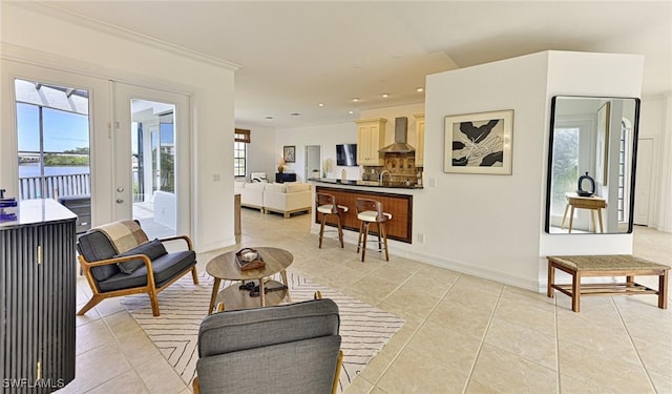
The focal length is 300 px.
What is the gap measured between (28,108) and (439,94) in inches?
179

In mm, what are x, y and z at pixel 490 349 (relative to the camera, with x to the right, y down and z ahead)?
(1151, 1131, 2205)

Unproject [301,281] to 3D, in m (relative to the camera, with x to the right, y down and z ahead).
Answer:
(-0.40, 0.97, 3.44)

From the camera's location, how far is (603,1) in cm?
266

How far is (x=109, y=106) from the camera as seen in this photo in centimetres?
344

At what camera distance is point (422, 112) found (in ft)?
22.3

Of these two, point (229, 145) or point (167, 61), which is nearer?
point (167, 61)

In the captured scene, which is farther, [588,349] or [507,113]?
[507,113]

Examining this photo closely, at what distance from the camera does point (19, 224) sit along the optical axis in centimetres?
146

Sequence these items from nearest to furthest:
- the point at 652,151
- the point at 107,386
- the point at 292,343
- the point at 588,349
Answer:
the point at 292,343 → the point at 107,386 → the point at 588,349 → the point at 652,151

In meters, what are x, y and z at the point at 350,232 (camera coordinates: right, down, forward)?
(0.25, 0.62, 5.15)

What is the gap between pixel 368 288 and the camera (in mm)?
3279

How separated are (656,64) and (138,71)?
23.4ft

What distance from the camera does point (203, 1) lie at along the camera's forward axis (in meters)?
2.76

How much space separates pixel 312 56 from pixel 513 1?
7.90ft

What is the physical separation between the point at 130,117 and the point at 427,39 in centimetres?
372

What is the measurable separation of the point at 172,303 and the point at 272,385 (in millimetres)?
2246

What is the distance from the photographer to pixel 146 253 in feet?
9.36

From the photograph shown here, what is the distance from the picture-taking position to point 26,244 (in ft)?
4.93

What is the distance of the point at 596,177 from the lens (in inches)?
126

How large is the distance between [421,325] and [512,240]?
5.52 ft

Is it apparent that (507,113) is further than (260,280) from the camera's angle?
Yes

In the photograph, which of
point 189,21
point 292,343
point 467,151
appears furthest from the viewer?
point 467,151
